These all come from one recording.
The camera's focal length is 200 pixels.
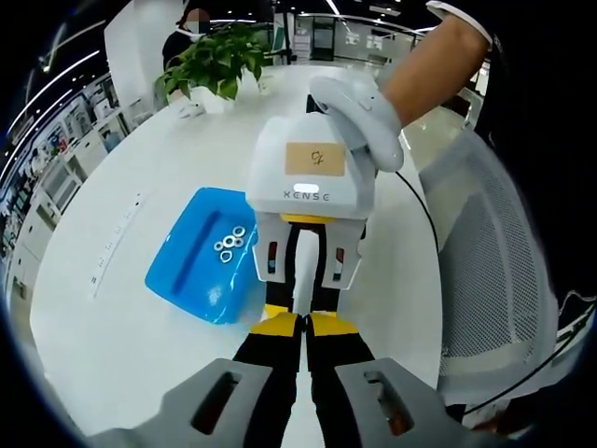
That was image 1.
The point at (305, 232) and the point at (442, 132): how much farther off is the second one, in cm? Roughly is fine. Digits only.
197
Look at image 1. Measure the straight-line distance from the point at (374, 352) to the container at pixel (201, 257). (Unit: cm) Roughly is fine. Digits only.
26
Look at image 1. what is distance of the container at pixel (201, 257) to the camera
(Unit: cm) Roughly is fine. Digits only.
25
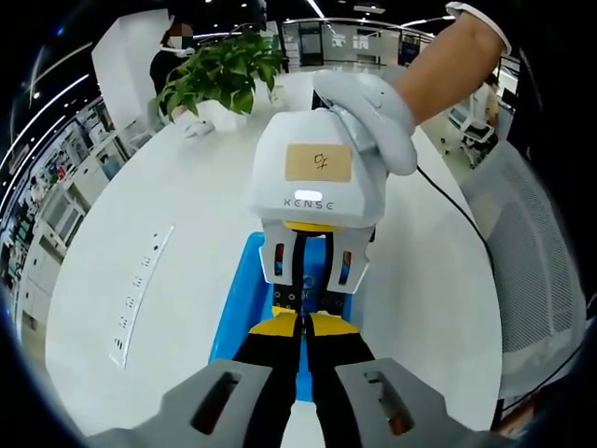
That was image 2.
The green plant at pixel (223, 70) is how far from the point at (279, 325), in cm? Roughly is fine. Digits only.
54
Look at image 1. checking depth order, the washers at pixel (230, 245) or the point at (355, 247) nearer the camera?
point at (355, 247)
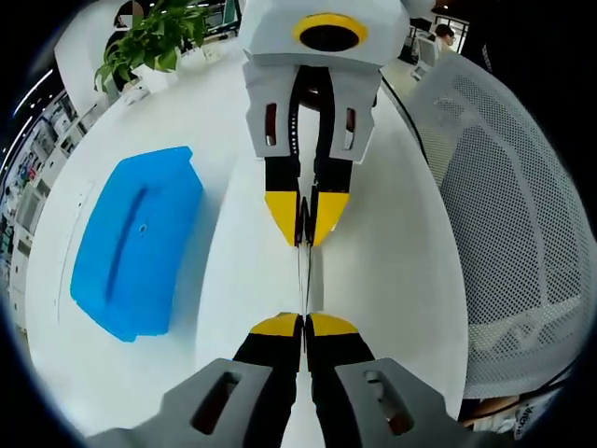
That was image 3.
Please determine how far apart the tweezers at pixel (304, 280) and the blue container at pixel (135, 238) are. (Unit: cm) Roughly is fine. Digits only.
19
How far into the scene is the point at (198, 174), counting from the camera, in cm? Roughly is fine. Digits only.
20
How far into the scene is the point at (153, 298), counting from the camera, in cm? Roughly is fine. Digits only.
11
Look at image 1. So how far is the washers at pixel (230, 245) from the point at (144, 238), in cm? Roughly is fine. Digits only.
19
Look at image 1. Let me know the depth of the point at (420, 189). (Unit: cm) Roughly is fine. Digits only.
34
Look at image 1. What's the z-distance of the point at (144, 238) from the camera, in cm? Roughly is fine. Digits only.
27
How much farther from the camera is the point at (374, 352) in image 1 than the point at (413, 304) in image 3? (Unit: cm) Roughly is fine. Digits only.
5
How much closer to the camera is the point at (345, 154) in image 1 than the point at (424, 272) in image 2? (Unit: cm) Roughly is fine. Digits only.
15
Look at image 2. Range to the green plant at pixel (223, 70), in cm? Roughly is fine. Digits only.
35
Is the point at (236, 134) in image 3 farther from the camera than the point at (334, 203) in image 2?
Yes
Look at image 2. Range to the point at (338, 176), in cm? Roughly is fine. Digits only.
7
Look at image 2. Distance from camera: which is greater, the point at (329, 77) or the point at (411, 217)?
point at (411, 217)
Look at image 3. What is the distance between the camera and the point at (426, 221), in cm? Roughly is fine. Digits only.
17
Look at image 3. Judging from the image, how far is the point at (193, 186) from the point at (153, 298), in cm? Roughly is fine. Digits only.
11
